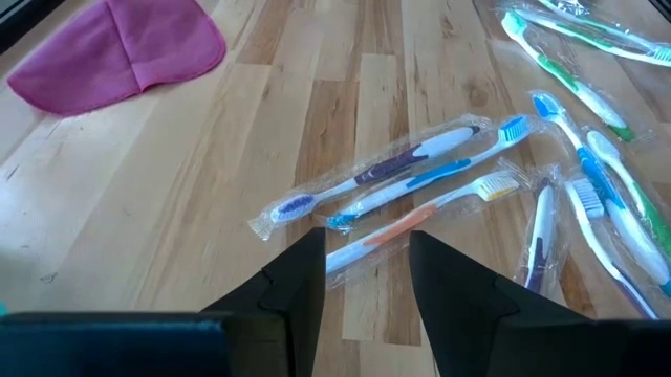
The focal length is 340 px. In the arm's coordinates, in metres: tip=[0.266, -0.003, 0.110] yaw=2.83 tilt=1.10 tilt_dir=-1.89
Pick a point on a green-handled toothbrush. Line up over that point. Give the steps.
Green-handled toothbrush: pixel (514, 24)
Where the gripper would land: (353, 351)
Gap right in the picture ≈ 0.186 m
Gap up in the picture ≈ 0.330 m
Picture right, in the arm's axes = (cos(yaw), sin(yaw)) = (cos(2.83), sin(2.83)) = (-0.952, 0.307)
Picture up, in the arm's axes = (-sin(yaw), cos(yaw)) = (-0.307, -0.952)
Move = gap right × picture right + gap up × picture up = 0.186 × (-0.952, 0.307) + 0.330 × (-0.307, -0.952) = (-0.278, -0.257) m
New position = tip + move = (0.266, -0.003) + (-0.278, -0.257) = (-0.012, -0.260) m
Length of the move = √((-0.278)² + (-0.257)²) = 0.379 m
Already lined up (within 0.02 m)? 0.379 ≥ 0.02, so no
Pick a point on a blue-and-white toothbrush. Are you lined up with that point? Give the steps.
Blue-and-white toothbrush: pixel (553, 113)
Where the gripper would land: (353, 351)
Gap right in the picture ≈ 0.172 m
Gap up in the picture ≈ 0.181 m
Picture right, in the arm's axes = (cos(yaw), sin(yaw)) = (cos(2.83), sin(2.83)) = (-0.952, 0.307)
Picture up, in the arm's axes = (-sin(yaw), cos(yaw)) = (-0.307, -0.952)
Move = gap right × picture right + gap up × picture up = 0.172 × (-0.952, 0.307) + 0.181 × (-0.307, -0.952) = (-0.219, -0.120) m
New position = tip + move = (0.266, -0.003) + (-0.219, -0.120) = (0.047, -0.123) m
Length of the move = √((-0.219)² + (-0.120)²) = 0.250 m
Lined up (within 0.02 m)? 0.250 ≥ 0.02, so no
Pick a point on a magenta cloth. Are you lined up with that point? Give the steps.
Magenta cloth: pixel (138, 43)
Where the gripper would land: (353, 351)
Gap right in the picture ≈ -0.212 m
Gap up in the picture ≈ 0.280 m
Picture right, in the arm's axes = (cos(yaw), sin(yaw)) = (cos(2.83), sin(2.83)) = (-0.952, 0.307)
Picture up, in the arm's axes = (-sin(yaw), cos(yaw)) = (-0.307, -0.952)
Move = gap right × picture right + gap up × picture up = -0.212 × (-0.952, 0.307) + 0.280 × (-0.307, -0.952) = (0.116, -0.332) m
New position = tip + move = (0.266, -0.003) + (0.116, -0.332) = (0.382, -0.335) m
Length of the move = √(0.116² + (-0.332)²) = 0.352 m
Lined up (within 0.02 m)? 0.352 ≥ 0.02, so no
